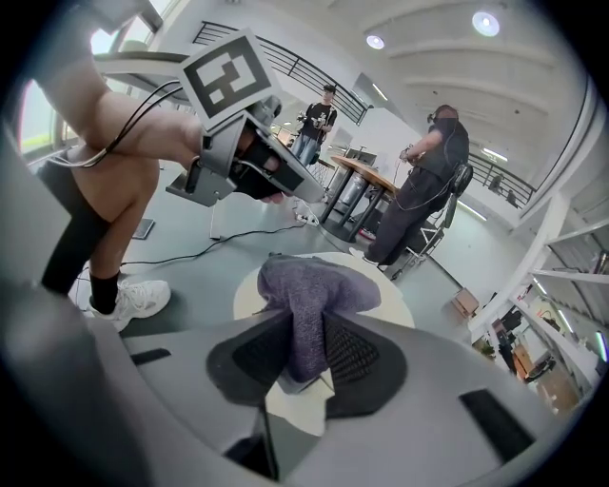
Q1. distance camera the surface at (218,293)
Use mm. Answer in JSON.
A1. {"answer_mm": 489}

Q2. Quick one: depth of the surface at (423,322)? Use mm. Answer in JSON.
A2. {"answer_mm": 911}

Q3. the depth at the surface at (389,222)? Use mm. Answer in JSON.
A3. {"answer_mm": 1066}

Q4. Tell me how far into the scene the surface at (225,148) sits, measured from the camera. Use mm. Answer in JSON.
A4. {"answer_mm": 94}

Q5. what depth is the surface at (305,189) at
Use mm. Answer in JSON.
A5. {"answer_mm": 158}

